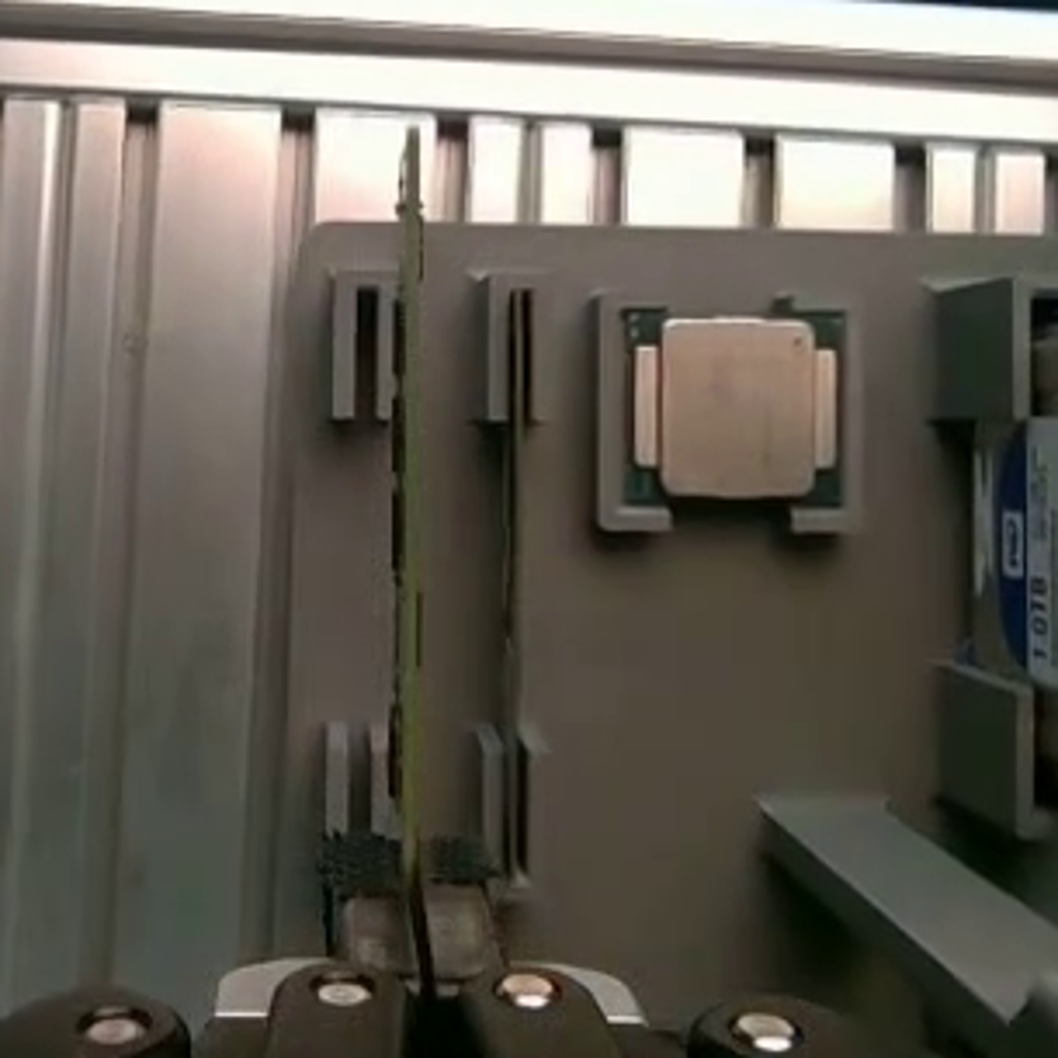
<question>Could a parallel gripper set to 3 cm close around the square silver processor located at (747, 421)? Yes or no?</question>
<answer>No</answer>
<question>How far away does the square silver processor located at (747, 421) sit from the point where this was shot?</question>
<answer>About 32.8 cm</answer>
